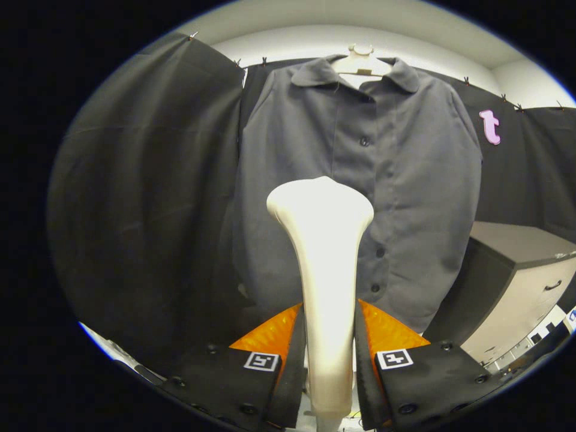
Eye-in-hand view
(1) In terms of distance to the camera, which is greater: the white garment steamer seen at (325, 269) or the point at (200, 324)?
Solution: the point at (200, 324)
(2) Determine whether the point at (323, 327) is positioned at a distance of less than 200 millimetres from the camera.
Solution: yes
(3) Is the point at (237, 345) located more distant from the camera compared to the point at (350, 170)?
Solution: no
